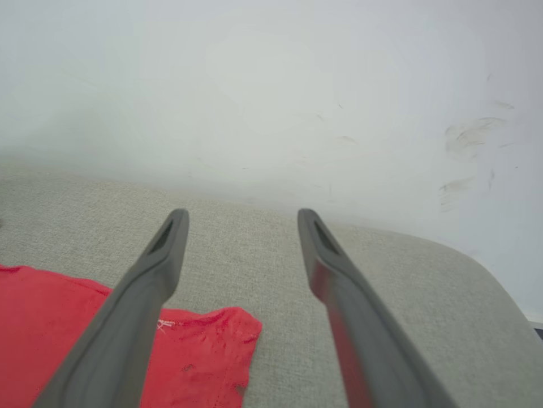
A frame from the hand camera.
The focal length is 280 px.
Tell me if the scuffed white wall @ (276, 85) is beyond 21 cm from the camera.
yes
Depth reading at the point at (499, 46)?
That's 39.2 cm.
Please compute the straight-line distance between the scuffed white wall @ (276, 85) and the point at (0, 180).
Somewhere around 42.6 cm.
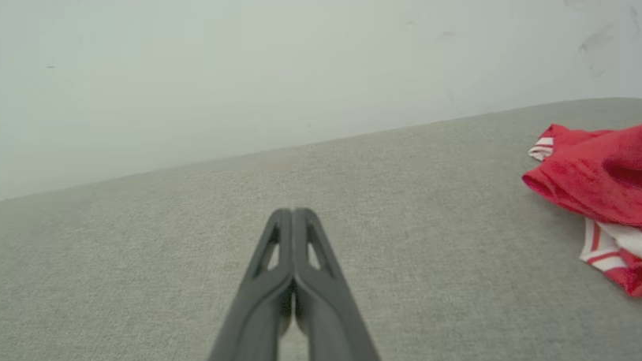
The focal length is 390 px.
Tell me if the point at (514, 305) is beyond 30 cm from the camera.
no
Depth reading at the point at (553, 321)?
That's 21.6 cm.
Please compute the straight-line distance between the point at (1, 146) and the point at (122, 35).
Somewhere around 38.0 cm.
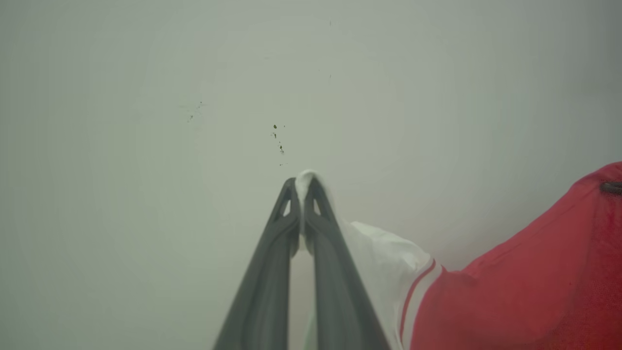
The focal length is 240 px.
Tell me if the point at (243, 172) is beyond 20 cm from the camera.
yes
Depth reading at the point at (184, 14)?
That's 35.3 cm.
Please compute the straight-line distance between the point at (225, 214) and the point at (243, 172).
Somewhere around 7.2 cm.
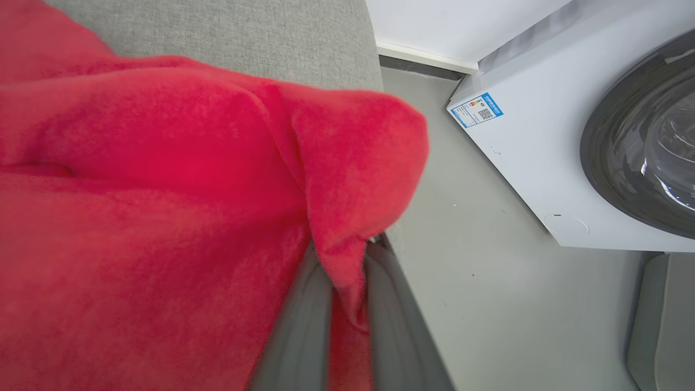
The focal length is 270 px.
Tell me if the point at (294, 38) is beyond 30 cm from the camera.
no
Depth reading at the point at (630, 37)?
That's 36.2 cm.
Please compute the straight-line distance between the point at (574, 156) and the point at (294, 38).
Somewhere around 66.4 cm.
